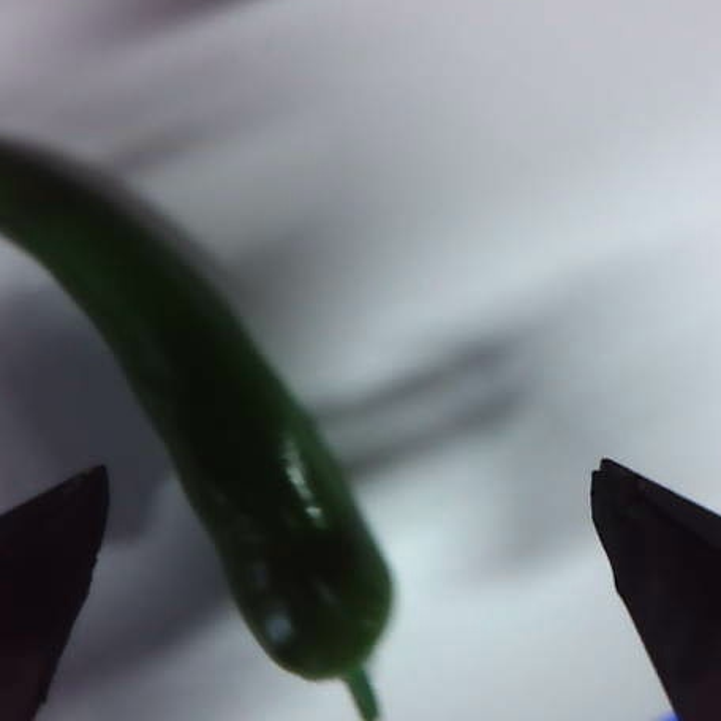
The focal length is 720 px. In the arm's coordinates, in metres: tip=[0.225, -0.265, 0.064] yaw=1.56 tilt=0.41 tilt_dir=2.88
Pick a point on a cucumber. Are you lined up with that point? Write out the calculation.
Cucumber: pixel (233, 454)
Going straight down, the gripper lands at: (339, 466)
Offset right in the image ≈ -0.023 m
Offset up in the image ≈ 0.005 m
Image right, in the arm's axes = (cos(yaw), sin(yaw)) = (cos(1.56), sin(1.56)) = (0.011, 1.000)
Image up, in the arm's axes = (-sin(yaw), cos(yaw)) = (-1.000, 0.011)
Move = offset right × image right + offset up × image up = -0.023 × (0.011, 1.000) + 0.005 × (-1.000, 0.011) = (-0.005, -0.023) m
New position = tip + move = (0.225, -0.265) + (-0.005, -0.023) = (0.220, -0.288) m
Distance to move = √((-0.005)² + (-0.023)²) = 0.024 m
Lined up (within 0.02 m)? 0.024 ≥ 0.02, so no
